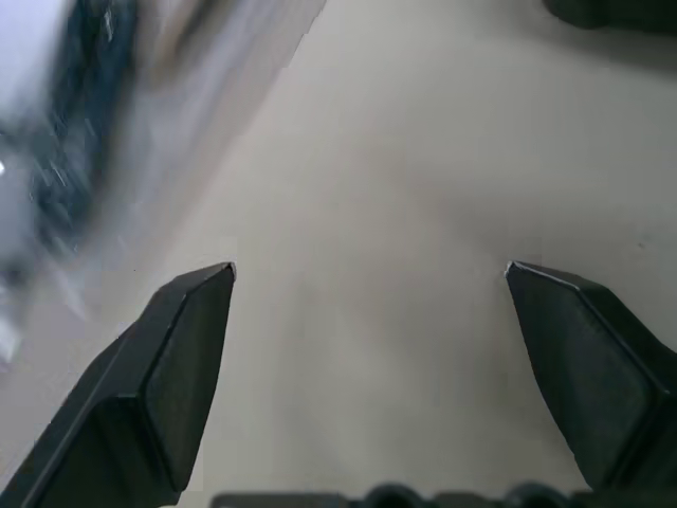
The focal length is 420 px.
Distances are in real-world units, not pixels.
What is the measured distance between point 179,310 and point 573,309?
7.0 centimetres

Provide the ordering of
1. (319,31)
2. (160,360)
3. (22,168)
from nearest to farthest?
(160,360)
(319,31)
(22,168)

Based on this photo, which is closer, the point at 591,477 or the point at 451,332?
the point at 591,477

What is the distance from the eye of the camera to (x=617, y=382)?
0.211 ft

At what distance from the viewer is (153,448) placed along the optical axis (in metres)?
0.061

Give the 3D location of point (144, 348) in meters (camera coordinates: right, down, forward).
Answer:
(-0.030, 0.014, 0.063)

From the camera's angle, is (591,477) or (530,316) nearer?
(591,477)

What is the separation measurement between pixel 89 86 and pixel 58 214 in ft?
0.324

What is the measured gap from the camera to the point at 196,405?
0.074 m

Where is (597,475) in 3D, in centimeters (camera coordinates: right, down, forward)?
(4.4, 3.7, 6.8)

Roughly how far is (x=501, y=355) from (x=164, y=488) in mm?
74

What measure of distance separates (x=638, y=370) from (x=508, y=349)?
3.6cm

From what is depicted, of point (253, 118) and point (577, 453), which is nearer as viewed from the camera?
point (577, 453)

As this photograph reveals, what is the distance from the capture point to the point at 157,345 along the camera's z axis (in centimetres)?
6.3

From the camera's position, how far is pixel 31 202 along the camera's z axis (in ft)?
0.831

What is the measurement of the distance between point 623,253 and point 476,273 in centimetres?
3.4

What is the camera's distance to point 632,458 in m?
0.062

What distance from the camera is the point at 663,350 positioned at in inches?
2.47

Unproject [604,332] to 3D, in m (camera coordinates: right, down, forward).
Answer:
(0.044, 0.013, 0.067)

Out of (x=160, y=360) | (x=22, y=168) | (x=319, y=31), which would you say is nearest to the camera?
(x=160, y=360)

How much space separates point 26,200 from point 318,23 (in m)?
0.207

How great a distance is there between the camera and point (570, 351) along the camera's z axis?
75mm

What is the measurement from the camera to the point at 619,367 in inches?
2.51
